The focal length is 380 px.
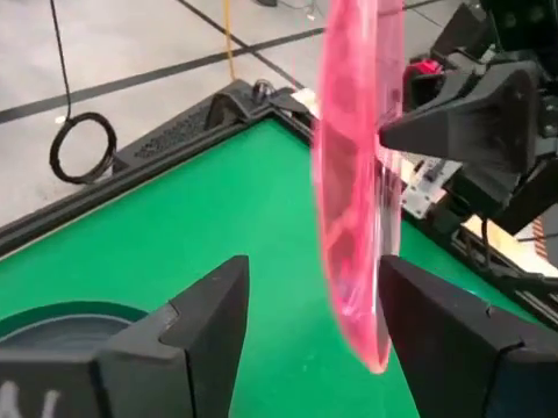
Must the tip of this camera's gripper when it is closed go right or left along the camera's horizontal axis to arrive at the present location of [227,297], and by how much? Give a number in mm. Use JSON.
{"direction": "left", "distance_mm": 21}

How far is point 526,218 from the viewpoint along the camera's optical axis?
3.070 feet

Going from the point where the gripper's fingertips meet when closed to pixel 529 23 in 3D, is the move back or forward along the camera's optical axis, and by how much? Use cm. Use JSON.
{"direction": "forward", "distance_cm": 10.7}

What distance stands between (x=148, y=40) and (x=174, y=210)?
2.402 meters

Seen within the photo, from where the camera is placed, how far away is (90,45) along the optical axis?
2216mm

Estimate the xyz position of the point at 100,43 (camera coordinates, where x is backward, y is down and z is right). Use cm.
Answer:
(-227.2, -100.2, -108.0)

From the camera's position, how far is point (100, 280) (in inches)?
15.63

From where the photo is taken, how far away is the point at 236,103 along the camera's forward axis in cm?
65.5

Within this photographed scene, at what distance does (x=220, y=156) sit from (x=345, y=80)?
0.491 metres

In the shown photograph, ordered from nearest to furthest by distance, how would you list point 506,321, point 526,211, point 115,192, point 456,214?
1. point 506,321
2. point 115,192
3. point 456,214
4. point 526,211

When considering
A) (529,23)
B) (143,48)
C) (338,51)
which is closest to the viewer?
(338,51)

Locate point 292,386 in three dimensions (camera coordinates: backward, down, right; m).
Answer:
(-0.394, 0.187, 0.014)

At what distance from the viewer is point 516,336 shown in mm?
61

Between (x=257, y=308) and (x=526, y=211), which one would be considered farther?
(x=526, y=211)

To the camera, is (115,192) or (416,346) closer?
(416,346)

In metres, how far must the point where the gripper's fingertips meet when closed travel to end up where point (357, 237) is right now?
0.027

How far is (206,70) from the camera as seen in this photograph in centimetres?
250.4

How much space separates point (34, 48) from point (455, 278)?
2.331 meters

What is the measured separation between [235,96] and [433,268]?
0.444m

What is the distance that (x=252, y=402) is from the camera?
370 millimetres

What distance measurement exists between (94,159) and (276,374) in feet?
4.689

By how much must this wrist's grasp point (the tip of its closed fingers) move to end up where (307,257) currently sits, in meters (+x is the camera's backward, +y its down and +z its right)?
(-0.413, 0.047, 0.029)

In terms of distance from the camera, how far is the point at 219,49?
273.7 centimetres

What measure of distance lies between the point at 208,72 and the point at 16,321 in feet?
7.916

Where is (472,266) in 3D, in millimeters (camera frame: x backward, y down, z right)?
(-634, 98, 328)

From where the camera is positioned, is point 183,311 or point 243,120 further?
point 243,120

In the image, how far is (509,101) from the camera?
0.664 ft
